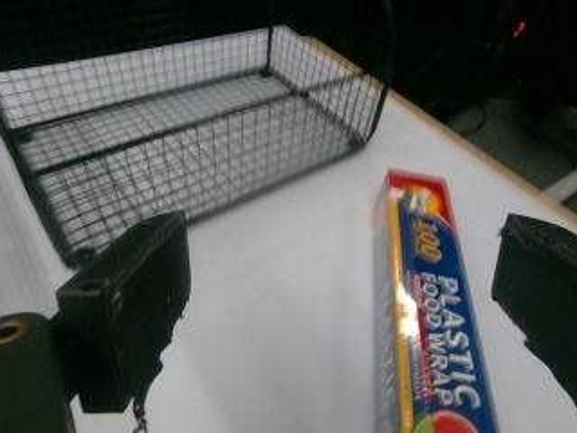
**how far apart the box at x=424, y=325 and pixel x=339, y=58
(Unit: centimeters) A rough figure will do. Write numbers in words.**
forty-seven centimetres

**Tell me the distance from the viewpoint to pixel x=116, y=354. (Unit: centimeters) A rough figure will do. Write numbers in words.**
seven centimetres

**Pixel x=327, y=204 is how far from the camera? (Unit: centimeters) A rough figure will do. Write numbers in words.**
thirty-eight centimetres

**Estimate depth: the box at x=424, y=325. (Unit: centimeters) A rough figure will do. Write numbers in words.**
twenty-four centimetres

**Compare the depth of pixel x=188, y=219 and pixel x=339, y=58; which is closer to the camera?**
pixel x=188, y=219

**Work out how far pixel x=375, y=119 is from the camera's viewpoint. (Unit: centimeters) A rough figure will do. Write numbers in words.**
forty-three centimetres

